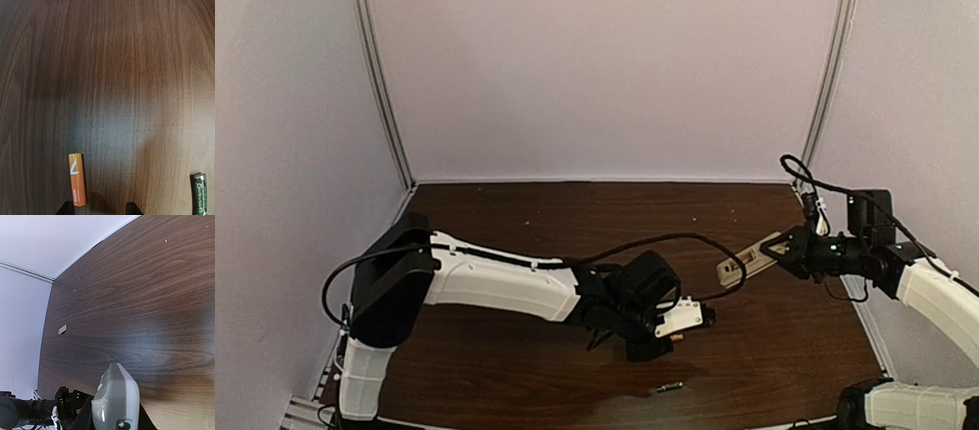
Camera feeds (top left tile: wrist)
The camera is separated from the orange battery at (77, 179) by 12.5 cm.
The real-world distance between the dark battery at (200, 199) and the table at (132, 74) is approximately 11.6 cm.
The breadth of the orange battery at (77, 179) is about 1.1 cm.
